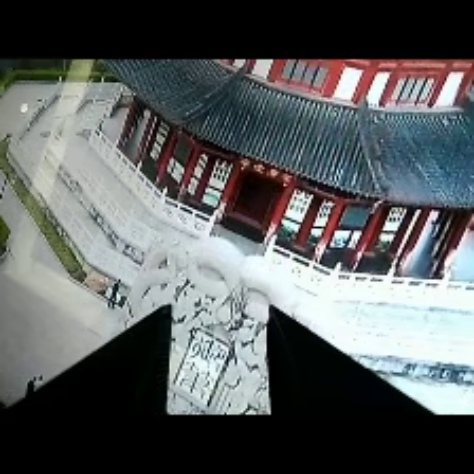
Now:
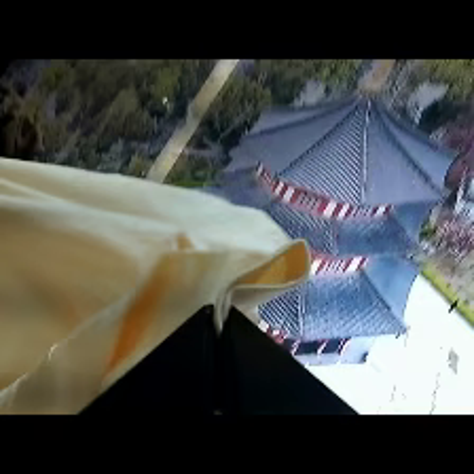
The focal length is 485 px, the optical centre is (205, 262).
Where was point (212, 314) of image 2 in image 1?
on the gripper
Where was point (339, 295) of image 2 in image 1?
[429, 127]
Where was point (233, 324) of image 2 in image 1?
on the gripper
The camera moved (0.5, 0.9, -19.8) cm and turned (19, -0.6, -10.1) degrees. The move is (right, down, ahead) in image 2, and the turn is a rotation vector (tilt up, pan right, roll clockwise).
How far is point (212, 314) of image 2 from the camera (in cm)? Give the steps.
Match in image 1: it moves with the camera, so can't triangulate
Depth by eye ≈ 15.6 cm
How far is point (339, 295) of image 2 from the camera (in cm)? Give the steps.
Match in image 1: (429, 127)
Lens distortion: small
Without the rotation = (429, 127) rotated by (-19, 0.6, 10.1) degrees = (436, 331)
Disparity in x = 436 - 339 = 97 px
Pixels from centre = 436 - 205 = 231 px
Depth = (focal length * move right - pixels from centre * move ahead) / disparity = (485 * 0.5 - 231 * (-19.8)) / 97 = (242.5 - (-4573.8)) / 97 = 4816.3 / 97 = 49.7 cm
